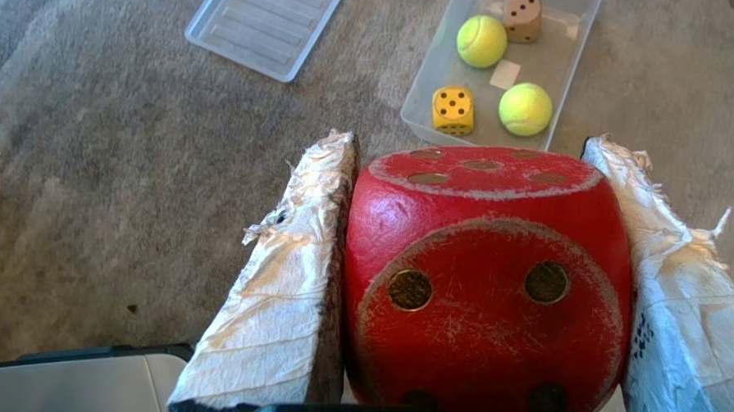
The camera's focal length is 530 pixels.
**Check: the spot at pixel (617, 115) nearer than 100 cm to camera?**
yes

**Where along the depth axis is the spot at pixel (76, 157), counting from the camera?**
79.9 cm

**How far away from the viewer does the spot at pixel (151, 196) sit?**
76.4 cm

